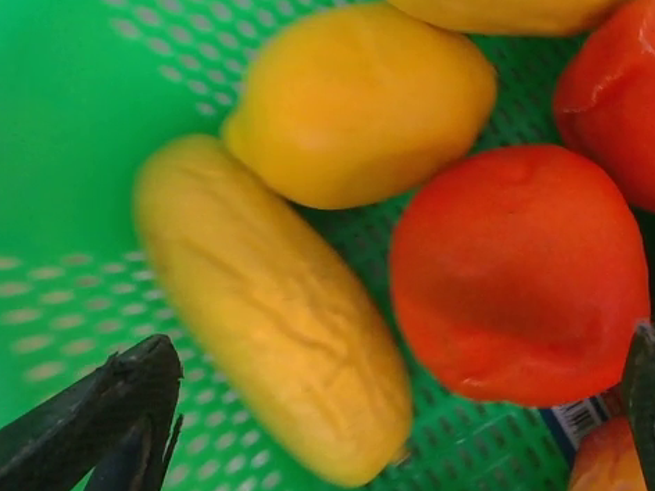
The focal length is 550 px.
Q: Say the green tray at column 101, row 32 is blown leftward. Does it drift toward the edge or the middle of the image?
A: The edge
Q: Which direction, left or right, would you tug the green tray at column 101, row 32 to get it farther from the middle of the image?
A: Left
